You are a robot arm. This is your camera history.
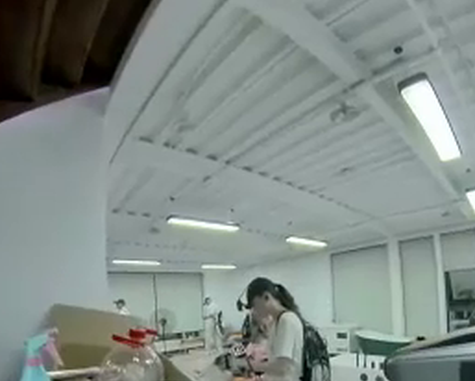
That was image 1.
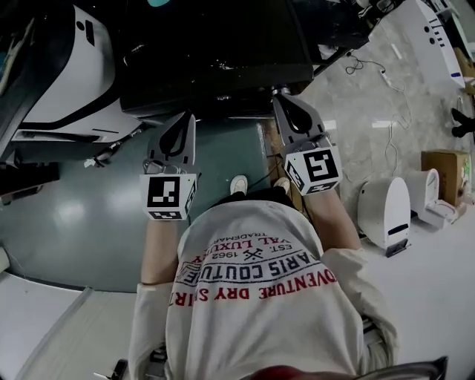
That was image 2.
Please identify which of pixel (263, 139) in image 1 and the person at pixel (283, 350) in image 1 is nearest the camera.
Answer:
the person at pixel (283, 350) in image 1
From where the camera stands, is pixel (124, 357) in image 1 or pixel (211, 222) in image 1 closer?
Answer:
pixel (124, 357) in image 1
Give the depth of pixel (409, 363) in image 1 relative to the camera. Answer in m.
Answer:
about 0.14 meters
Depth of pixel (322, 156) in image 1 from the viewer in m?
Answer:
about 3.11 meters
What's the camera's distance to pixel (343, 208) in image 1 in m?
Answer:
about 4.34 meters
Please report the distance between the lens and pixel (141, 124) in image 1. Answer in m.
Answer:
about 2.42 meters
